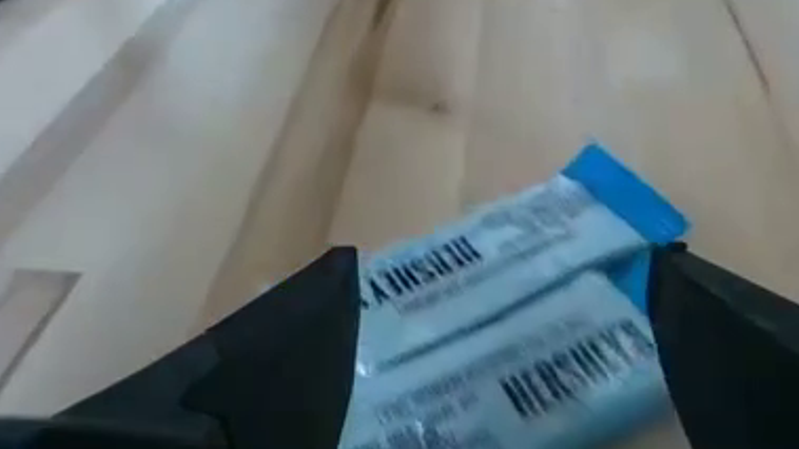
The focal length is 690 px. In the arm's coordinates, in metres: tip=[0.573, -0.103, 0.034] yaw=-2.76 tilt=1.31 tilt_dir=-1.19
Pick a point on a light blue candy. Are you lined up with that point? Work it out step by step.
Light blue candy: pixel (500, 329)
Where the gripper would land if it went straight down: (500, 402)
Gap right in the image ≈ 0.001 m
Gap up in the image ≈ 0.017 m
Image right, in the arm's axes = (cos(yaw), sin(yaw)) = (cos(-2.76), sin(-2.76)) = (-0.928, -0.372)
Image up, in the arm's axes = (-sin(yaw), cos(yaw)) = (0.372, -0.928)
Move = gap right × image right + gap up × image up = 0.001 × (-0.928, -0.372) + 0.017 × (0.372, -0.928) = (0.005, -0.016) m
Goal = tip + move = (0.573, -0.103) + (0.005, -0.016) = (0.578, -0.119) m
Length of the move = √(0.005² + (-0.016)²) = 0.017 m
Lined up (within 0.02 m)? 0.017 < 0.02, so yes
